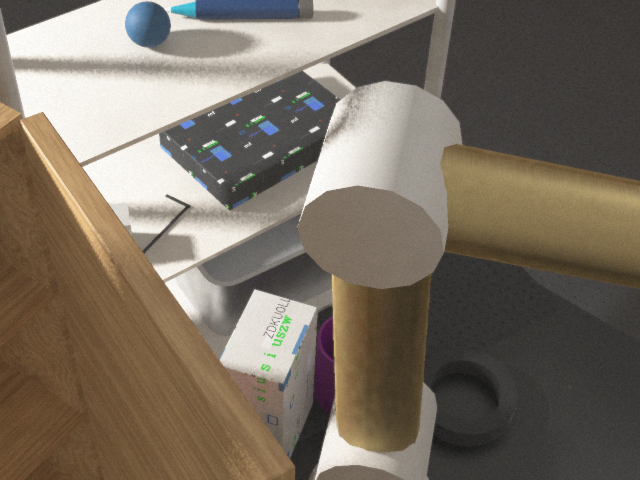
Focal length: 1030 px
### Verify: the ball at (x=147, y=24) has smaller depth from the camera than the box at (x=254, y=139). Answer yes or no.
Yes

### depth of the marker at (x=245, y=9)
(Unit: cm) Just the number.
93.7

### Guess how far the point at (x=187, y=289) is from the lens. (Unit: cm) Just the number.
118.1

